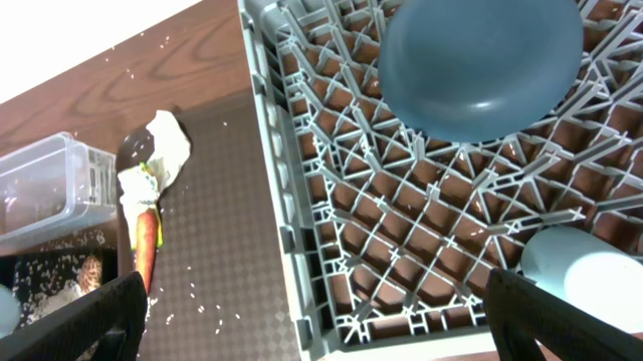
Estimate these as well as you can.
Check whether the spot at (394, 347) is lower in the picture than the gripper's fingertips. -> yes
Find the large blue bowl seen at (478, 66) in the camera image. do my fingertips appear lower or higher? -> lower
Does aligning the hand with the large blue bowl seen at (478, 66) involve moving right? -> yes
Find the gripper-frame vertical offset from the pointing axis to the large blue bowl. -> up: 4.1 centimetres
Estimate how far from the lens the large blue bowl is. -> 30.2 centimetres
